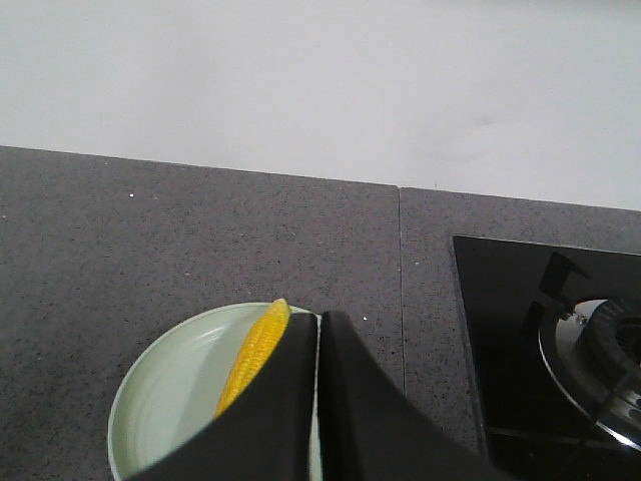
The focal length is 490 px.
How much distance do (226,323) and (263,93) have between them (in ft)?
0.99

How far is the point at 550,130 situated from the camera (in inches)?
23.25

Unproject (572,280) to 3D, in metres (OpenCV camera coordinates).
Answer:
(0.263, 0.058, 0.519)

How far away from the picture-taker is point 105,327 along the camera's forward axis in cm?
44.2

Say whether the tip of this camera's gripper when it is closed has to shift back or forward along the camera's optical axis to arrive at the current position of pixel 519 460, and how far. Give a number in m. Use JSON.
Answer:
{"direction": "forward", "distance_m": 0.236}

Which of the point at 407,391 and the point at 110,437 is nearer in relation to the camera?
the point at 110,437

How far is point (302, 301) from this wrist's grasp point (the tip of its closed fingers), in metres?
0.36

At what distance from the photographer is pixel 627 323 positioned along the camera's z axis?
0.44m

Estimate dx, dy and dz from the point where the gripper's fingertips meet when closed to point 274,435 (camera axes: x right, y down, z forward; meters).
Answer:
(-0.006, -0.001, -0.052)

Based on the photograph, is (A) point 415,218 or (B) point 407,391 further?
(A) point 415,218

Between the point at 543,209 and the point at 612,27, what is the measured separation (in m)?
0.22

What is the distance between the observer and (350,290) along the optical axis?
0.50 m

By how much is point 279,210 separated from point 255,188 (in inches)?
2.32

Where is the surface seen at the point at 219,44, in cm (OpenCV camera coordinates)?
(-11.6, -20.8, 57.6)

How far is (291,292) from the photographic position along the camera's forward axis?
1.610 feet

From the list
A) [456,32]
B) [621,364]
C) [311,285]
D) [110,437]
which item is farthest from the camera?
[456,32]

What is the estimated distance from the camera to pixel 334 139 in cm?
63.2

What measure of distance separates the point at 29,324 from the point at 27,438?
117mm

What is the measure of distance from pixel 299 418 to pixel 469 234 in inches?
21.21

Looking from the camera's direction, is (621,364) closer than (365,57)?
Yes

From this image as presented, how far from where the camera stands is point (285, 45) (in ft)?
1.86

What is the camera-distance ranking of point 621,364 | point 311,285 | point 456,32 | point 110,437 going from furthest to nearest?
1. point 456,32
2. point 311,285
3. point 621,364
4. point 110,437

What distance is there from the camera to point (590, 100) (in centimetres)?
56.2

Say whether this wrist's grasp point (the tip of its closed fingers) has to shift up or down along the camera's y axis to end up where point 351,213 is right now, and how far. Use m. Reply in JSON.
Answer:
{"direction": "up", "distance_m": 0.043}

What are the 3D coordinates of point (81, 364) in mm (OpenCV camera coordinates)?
(-195, 115, 409)

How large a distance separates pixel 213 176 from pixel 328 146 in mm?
157

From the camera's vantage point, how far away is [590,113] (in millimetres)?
572
